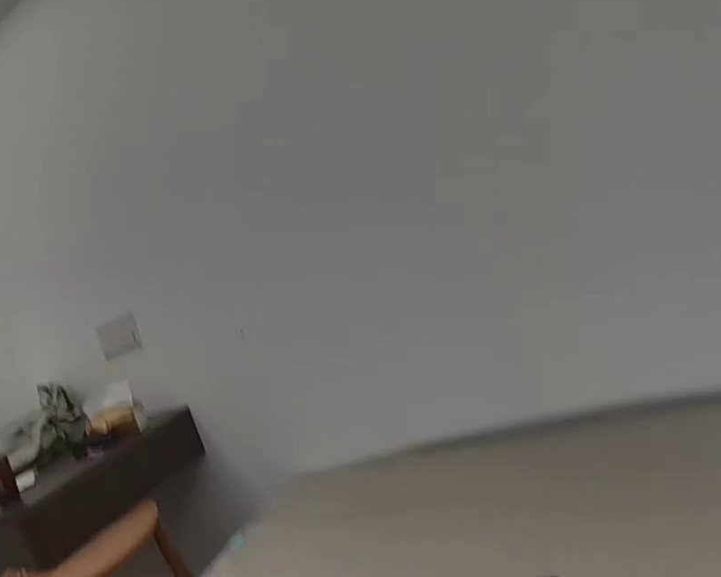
> The surface at 490,449 is how far from the camera? Tell me briefly.
The depth of the surface at 490,449 is 1.023 m.
> Is it the case that the surface at 516,357 is closer to the camera than the surface at 669,436?
No.
> Judge whether the surface at 497,198 lies more than 0.5 m away from the camera.
Yes.
> Between the surface at 516,357 and the surface at 344,540, what's the distance? Use a full sentence.
Taking depth into account, the surface at 516,357 and the surface at 344,540 are 0.520 m apart.
> Which one is more in the foreground, the surface at 344,540 or the surface at 498,53? Use a full sentence.
Between the surface at 344,540 and the surface at 498,53, the one that comes first in depth is the surface at 344,540.
> From where this photo was taken, how far away is the surface at 697,416? Use a full sentence.
The camera's distance to the surface at 697,416 comes out to 0.830 m.
> What distance separates the surface at 669,436 from the surface at 490,449? Use a full sentence.
The surface at 490,449 lies at a distance from the surface at 669,436 of about 0.381 m.
